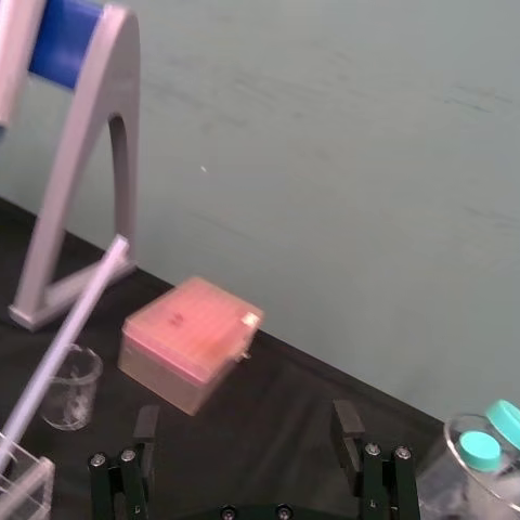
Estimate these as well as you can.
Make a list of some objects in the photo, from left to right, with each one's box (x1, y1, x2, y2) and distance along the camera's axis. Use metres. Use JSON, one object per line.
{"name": "pipette stand", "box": [10, 4, 140, 329], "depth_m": 0.337}
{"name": "small glass beaker", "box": [40, 344, 103, 431], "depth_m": 0.297}
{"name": "pink pipette tip box", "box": [119, 277, 263, 415], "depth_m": 0.342}

